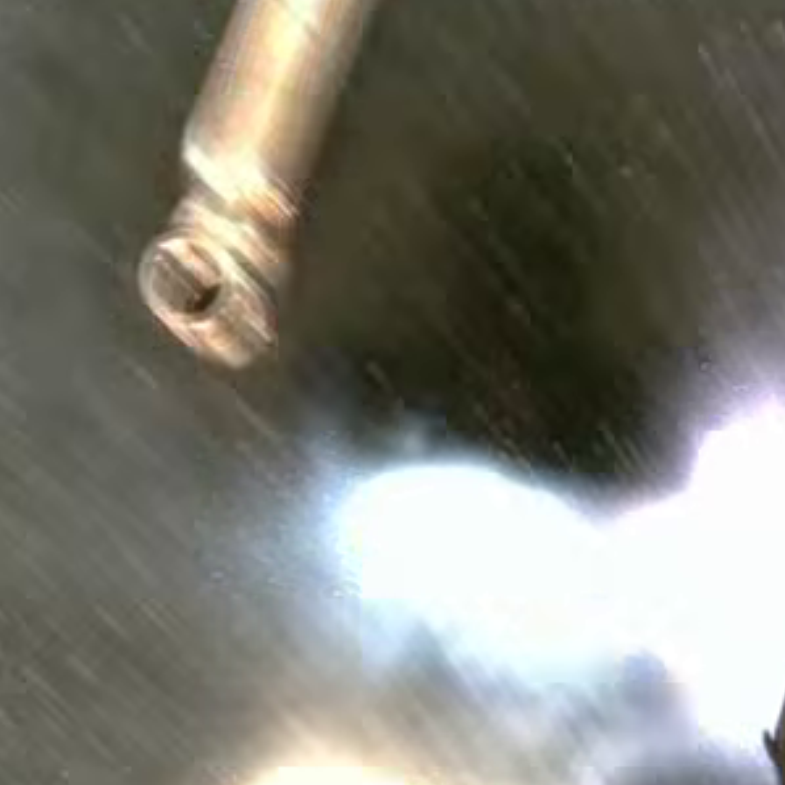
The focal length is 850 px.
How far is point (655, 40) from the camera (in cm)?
14.9
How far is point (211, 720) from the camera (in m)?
0.20
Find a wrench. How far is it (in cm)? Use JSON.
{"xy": [213, 266], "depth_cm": 17.3}
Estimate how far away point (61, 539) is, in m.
0.20
